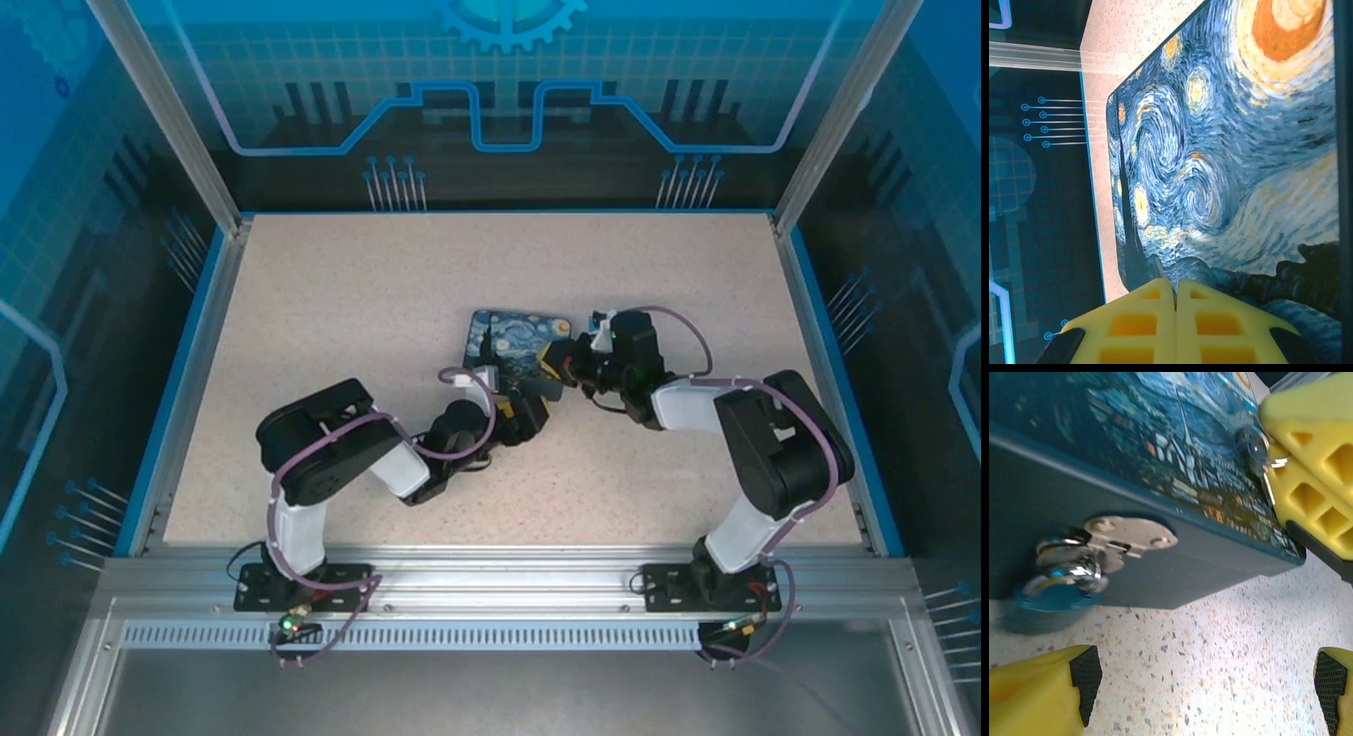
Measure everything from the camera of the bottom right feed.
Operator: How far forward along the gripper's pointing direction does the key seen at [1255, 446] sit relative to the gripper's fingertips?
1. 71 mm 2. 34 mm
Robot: 2
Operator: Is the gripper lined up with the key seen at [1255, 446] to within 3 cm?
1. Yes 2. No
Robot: 2
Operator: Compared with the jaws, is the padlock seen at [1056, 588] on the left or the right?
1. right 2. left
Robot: 2
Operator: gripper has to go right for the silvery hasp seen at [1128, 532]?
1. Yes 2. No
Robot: 2
